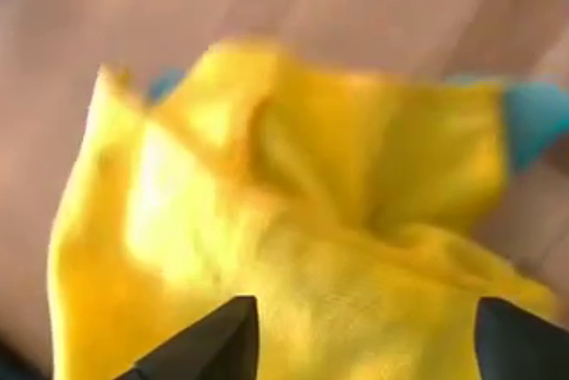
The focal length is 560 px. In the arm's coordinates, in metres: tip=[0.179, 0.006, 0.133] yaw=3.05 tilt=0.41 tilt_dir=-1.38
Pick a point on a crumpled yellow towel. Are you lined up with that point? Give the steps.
Crumpled yellow towel: at (283, 259)
Spot straight below the gripper: (382, 299)
Offset right in the picture ≈ -0.031 m
Offset up in the picture ≈ 0.012 m
Picture right, in the arm's axes = (cos(yaw), sin(yaw)) = (cos(3.05), sin(3.05)) = (-0.996, 0.091)
Picture up, in the arm's axes = (-sin(yaw), cos(yaw)) = (-0.091, -0.996)
Move = offset right × picture right + offset up × picture up = -0.031 × (-0.996, 0.091) + 0.012 × (-0.091, -0.996) = (0.030, -0.015) m
Goal = tip + move = (0.179, 0.006) + (0.030, -0.015) = (0.209, -0.009) m
Length of the move = √(0.030² + (-0.015)²) = 0.034 m
Lined up (within 0.02 m)? 0.034 ≥ 0.02, so no
